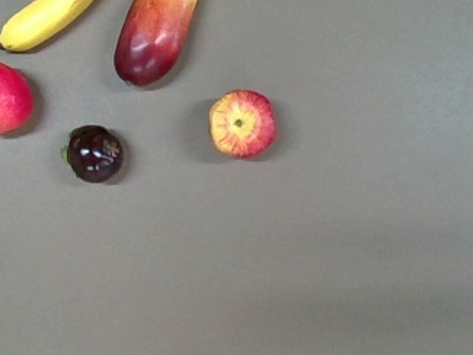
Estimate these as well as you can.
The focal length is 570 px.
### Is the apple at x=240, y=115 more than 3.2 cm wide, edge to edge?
Yes

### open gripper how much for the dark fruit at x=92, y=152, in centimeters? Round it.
About 6 cm

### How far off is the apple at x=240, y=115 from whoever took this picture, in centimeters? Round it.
About 56 cm

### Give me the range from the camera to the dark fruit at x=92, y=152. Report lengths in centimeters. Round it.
About 58 cm

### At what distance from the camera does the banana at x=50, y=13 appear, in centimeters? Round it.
About 58 cm

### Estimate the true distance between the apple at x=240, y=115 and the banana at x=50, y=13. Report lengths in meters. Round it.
About 0.23 m

